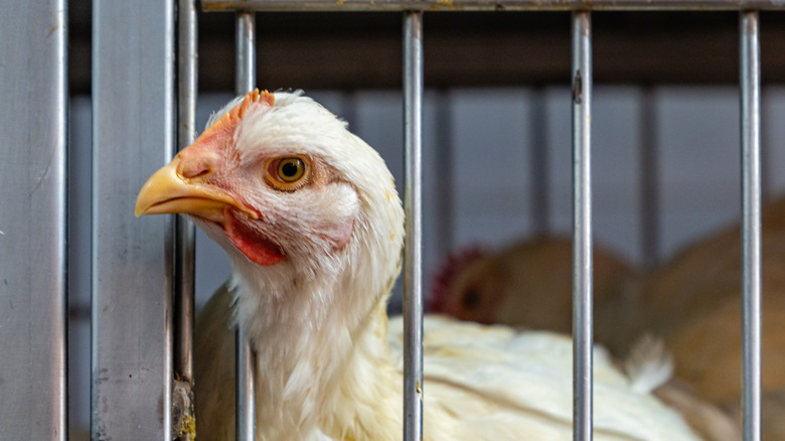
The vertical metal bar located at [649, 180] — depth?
62.7 cm

